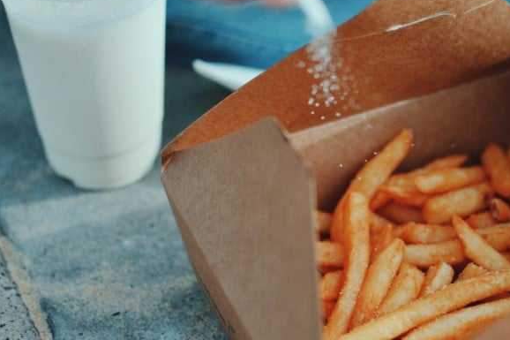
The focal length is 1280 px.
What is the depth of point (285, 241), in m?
0.48
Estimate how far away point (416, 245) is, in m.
0.59
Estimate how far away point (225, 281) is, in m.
0.53
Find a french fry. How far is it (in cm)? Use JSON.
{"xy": [374, 176], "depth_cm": 60.7}
